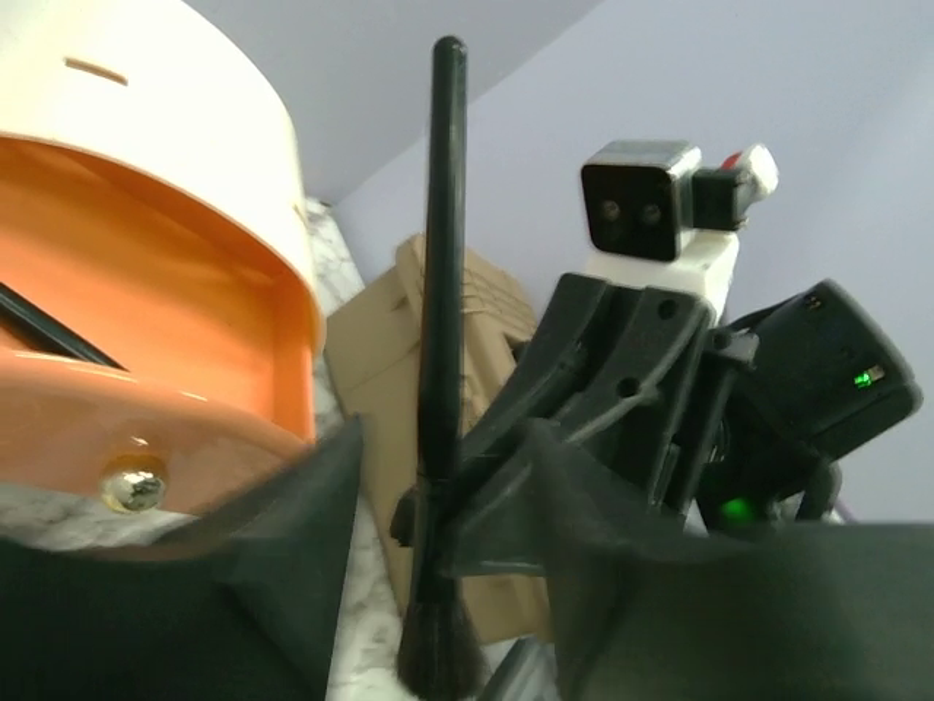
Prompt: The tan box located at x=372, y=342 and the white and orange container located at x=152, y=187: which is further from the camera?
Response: The tan box

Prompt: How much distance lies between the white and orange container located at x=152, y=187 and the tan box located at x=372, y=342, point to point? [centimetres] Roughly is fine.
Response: 38 cm

